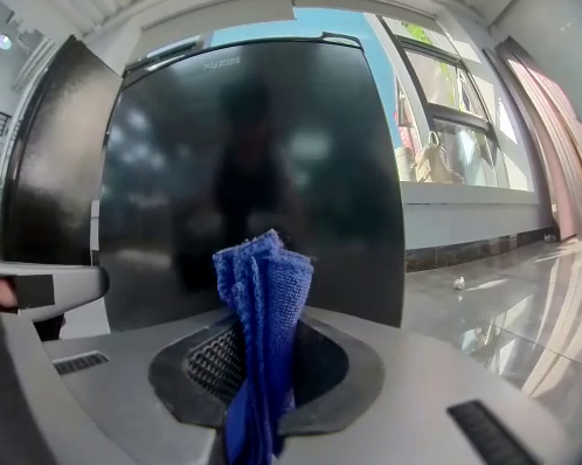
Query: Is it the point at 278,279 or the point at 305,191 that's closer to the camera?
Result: The point at 278,279.
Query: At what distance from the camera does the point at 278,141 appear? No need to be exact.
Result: About 17 cm.
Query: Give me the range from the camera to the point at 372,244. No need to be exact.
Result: About 18 cm.
